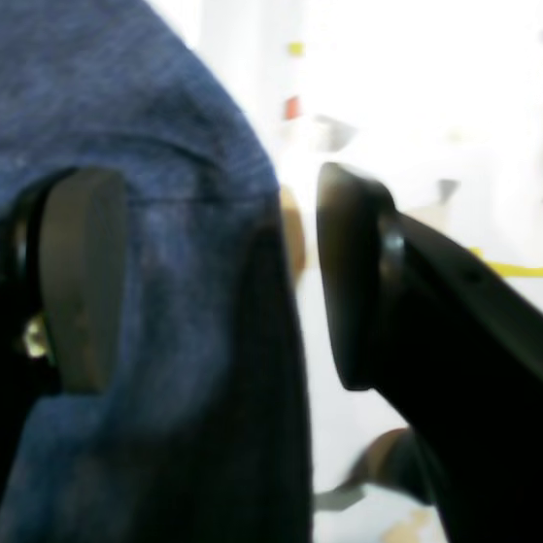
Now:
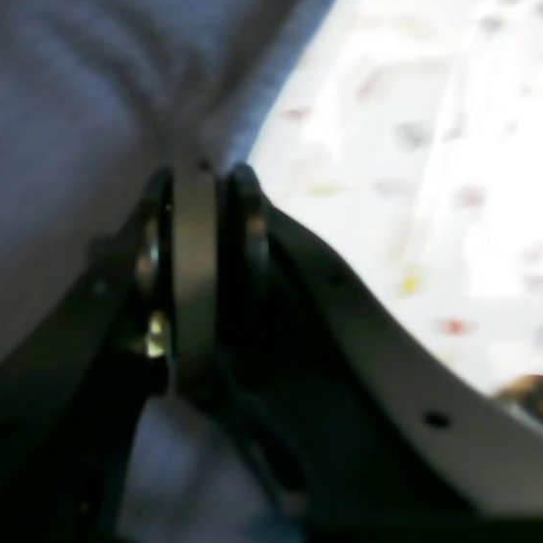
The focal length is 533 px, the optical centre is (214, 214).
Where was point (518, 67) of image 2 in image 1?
[266, 17]
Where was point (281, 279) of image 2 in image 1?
on the gripper
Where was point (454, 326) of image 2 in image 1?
hidden
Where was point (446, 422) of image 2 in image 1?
on the gripper
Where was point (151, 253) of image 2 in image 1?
on the gripper
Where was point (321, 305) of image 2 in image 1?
on the gripper
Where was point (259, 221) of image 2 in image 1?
on the gripper
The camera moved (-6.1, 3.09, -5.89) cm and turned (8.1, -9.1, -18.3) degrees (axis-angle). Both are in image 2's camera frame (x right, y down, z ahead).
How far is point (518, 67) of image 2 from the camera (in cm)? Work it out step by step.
Same point in image 1: (266, 17)
Lens distortion: small
With the camera's turn undone = (266, 17) rotated by (-8.1, 9.1, 18.3) degrees = (397, 132)
Shift in x = 397 − 518 = -121 px
Pixels from centre = 397 − 214 = 183 px
Depth = (focal length × move right − pixels from centre × move ahead) ÷ shift = (533 × (-6.1) − 183 × (-5.89)) ÷ (-121) = (-3251.3 − (-1077.87)) ÷ (-121) = -2173.43 ÷ (-121) = 18.0 cm
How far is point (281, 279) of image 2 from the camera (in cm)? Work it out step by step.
Same point in image 1: it moves with the camera, so can't triangulate
Estimated depth ≈ 8.8 cm
